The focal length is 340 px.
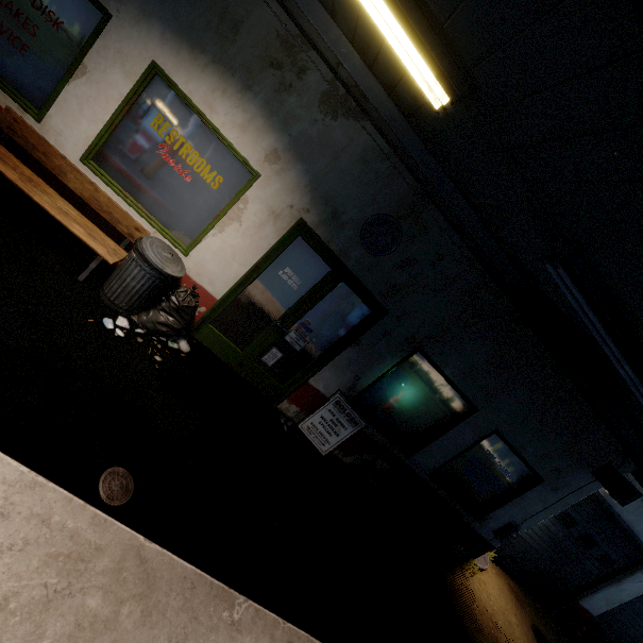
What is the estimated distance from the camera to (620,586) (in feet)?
30.6

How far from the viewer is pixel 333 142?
4382mm

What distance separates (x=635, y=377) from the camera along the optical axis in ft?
11.2

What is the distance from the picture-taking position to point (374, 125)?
4.24 m

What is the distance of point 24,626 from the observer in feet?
6.47

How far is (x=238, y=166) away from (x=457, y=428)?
220 inches

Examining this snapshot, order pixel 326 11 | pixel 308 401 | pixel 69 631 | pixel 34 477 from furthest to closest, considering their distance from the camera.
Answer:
pixel 308 401 → pixel 326 11 → pixel 34 477 → pixel 69 631

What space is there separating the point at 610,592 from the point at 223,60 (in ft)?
49.4

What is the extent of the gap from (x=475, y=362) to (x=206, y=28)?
5.89 m

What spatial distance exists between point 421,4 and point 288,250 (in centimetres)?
316

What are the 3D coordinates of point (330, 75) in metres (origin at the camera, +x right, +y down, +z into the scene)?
(0.10, -2.99, 4.11)

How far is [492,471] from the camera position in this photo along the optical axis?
6594mm

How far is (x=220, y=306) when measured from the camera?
17.4 ft

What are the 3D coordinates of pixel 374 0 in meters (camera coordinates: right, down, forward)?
(0.36, -2.17, 2.28)

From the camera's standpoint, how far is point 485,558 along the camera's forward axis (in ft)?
27.1

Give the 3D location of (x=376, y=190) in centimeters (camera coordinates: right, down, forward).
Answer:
(75, -178, 460)

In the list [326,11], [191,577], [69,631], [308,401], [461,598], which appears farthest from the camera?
[461,598]

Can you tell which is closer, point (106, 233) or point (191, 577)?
point (191, 577)

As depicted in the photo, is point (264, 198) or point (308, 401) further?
point (308, 401)

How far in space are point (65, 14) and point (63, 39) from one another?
0.26m

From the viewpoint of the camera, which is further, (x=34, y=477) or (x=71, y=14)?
(x=71, y=14)

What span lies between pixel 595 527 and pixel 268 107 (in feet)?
39.1

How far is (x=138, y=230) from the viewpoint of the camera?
182 inches
